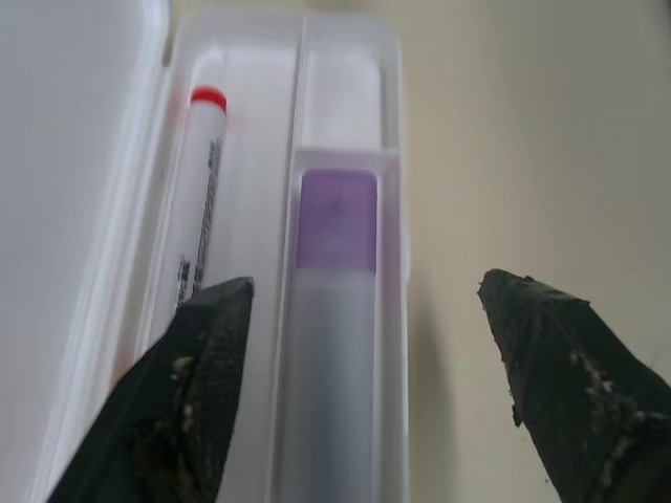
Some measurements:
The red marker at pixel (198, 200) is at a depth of 149mm.
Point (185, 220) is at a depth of 145mm.
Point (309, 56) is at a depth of 173mm.
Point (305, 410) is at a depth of 130mm.
